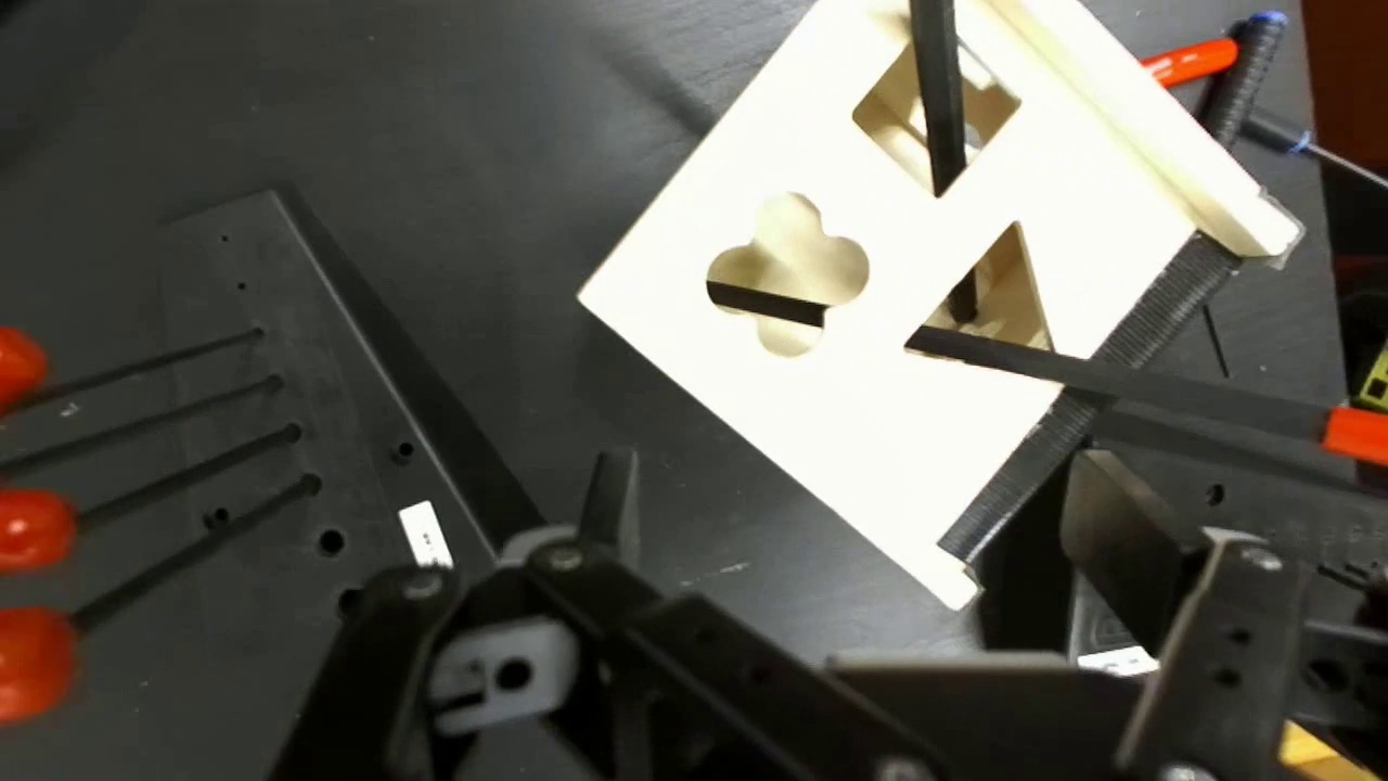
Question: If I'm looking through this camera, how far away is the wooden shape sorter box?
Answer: about 224 mm

